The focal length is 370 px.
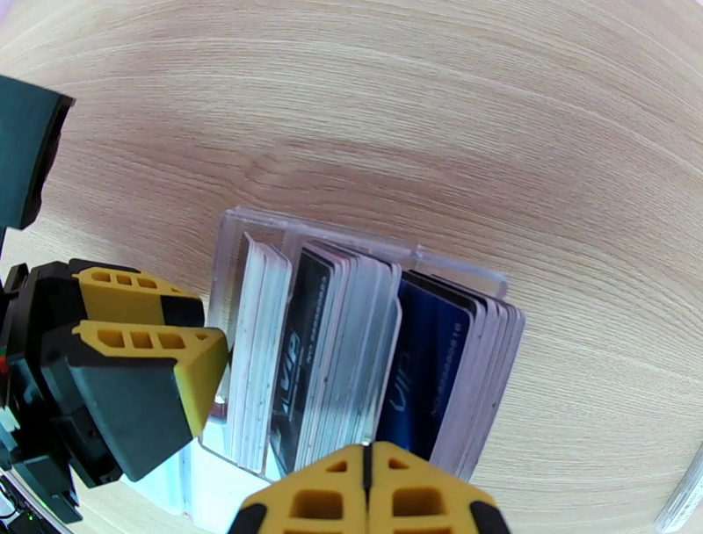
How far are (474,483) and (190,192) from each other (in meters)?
0.223

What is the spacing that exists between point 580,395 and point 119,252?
275 mm

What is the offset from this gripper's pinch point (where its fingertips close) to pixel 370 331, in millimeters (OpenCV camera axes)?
(0, -33, 17)

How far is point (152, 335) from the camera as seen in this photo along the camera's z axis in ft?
0.362

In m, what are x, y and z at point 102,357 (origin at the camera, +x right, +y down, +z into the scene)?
(-0.079, 0.024, 0.087)

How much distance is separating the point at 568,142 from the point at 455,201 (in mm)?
70

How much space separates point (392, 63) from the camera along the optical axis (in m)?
0.158

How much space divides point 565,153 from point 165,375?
0.639 ft

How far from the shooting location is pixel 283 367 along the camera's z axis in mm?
120

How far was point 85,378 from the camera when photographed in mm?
80

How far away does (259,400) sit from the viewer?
12.4 centimetres

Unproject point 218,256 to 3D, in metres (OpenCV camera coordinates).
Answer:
(-0.072, -0.009, 0.173)

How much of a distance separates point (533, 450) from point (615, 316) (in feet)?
0.283

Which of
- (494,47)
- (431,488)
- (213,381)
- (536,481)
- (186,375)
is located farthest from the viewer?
(536,481)

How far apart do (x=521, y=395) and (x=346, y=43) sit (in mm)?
201

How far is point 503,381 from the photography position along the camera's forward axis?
0.303 ft

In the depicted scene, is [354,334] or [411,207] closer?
[354,334]

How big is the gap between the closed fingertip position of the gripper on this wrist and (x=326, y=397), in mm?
25

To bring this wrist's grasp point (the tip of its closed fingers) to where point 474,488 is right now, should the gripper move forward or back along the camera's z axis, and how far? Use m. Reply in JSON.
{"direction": "back", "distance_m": 0.025}

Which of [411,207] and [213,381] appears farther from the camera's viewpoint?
[411,207]

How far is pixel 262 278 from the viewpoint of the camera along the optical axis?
119 mm

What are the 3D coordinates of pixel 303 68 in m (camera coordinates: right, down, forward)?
(-0.030, -0.104, 0.162)

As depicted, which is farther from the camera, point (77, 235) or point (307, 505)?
point (77, 235)

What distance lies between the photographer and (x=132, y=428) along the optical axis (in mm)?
95

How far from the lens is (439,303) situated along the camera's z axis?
9.8 cm

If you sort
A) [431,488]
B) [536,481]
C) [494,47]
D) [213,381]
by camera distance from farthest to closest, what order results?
[536,481] > [494,47] > [213,381] > [431,488]

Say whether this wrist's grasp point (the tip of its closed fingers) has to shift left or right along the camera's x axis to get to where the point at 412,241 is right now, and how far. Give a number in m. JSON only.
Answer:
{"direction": "right", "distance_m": 0.020}
